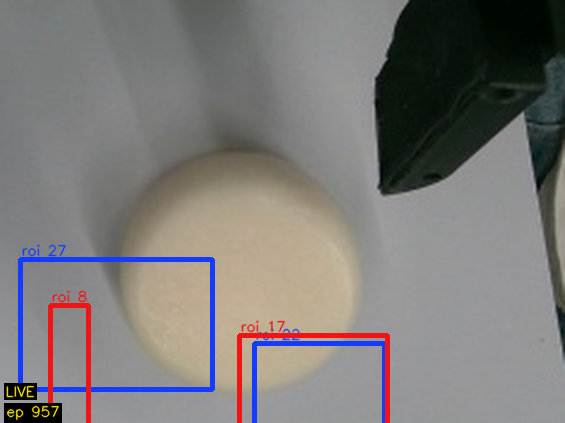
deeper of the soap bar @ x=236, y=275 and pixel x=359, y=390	pixel x=359, y=390
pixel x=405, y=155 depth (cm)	8.4
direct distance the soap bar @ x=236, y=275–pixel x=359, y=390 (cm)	8.3
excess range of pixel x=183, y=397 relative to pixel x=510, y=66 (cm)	11.6
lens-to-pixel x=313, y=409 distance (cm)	19.1
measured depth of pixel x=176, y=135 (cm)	15.5
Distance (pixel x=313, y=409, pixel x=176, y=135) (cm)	10.9
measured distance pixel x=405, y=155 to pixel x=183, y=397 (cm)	13.4
